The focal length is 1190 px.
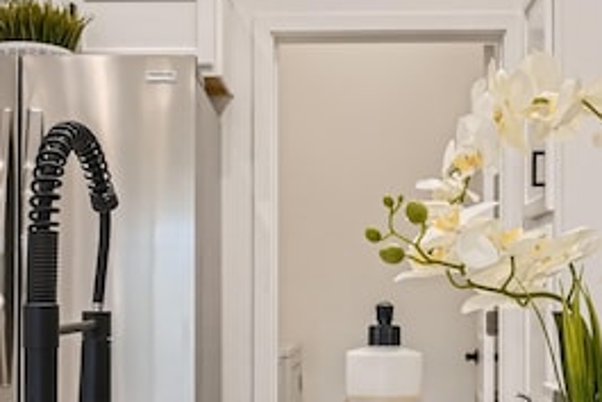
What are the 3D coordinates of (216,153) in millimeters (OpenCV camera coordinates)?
(-264, -150, 3763)

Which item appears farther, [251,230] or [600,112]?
[251,230]

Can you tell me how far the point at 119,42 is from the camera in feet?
11.5

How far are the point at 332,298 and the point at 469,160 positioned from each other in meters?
4.22

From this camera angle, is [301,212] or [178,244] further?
[301,212]

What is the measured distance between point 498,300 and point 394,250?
0.10 meters

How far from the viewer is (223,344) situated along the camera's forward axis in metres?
3.81

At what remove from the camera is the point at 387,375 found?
1.05m

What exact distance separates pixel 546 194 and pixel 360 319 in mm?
2025

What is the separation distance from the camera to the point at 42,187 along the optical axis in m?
1.11

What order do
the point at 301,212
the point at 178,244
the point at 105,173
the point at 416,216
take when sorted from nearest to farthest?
the point at 416,216
the point at 105,173
the point at 178,244
the point at 301,212

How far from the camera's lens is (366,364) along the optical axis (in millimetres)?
1055

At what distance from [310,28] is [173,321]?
1210 millimetres

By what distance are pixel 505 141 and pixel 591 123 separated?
209 centimetres

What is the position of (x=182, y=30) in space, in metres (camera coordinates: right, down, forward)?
(-0.35, -0.50, 3.51)

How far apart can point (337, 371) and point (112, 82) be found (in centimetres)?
242

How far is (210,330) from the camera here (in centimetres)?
348

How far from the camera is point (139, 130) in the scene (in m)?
3.11

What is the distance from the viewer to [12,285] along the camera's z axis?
3.06m

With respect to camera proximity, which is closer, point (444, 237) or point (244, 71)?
point (444, 237)

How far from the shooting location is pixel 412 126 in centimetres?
527

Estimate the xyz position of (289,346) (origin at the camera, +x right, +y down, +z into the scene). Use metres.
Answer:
(-0.04, 0.59, 4.85)

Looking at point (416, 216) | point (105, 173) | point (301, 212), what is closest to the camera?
point (416, 216)
